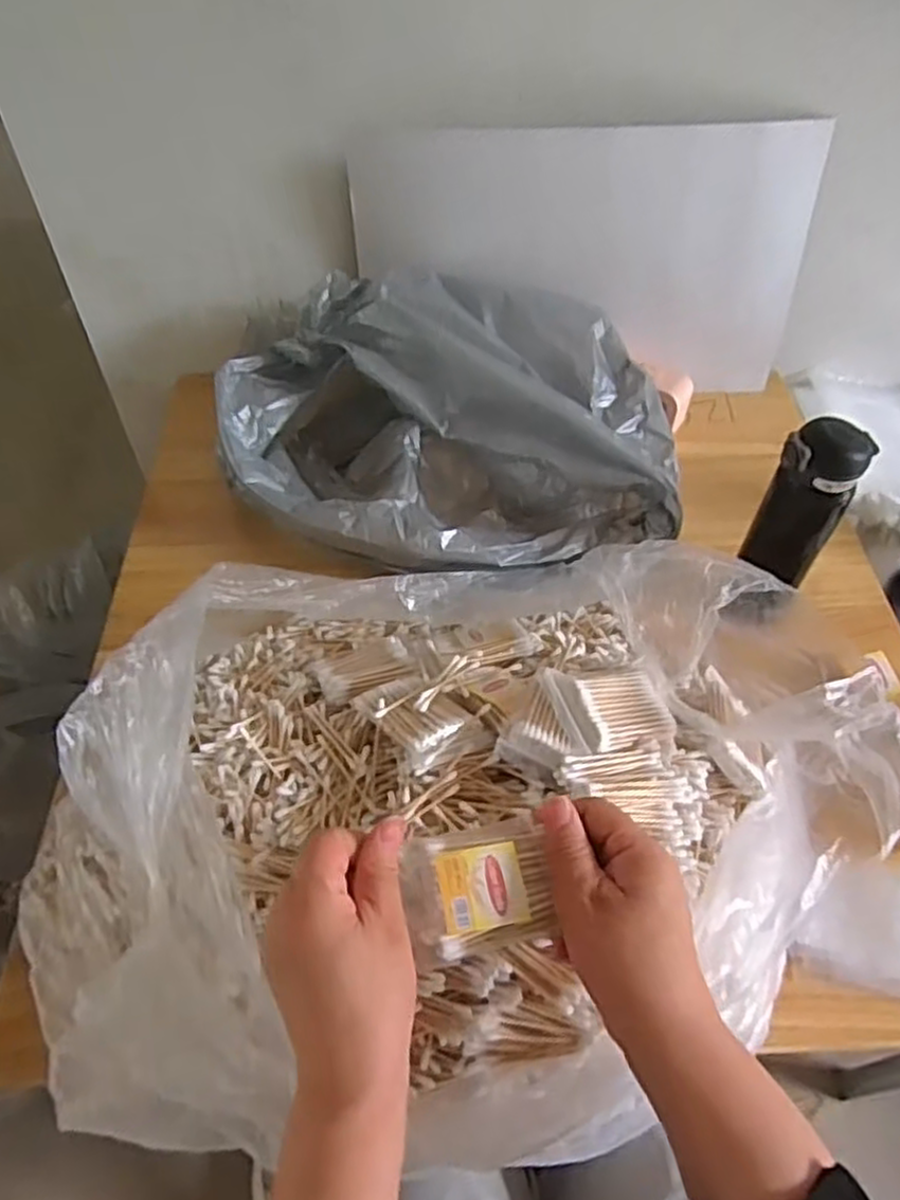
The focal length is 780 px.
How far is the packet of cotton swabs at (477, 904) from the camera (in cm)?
39.8
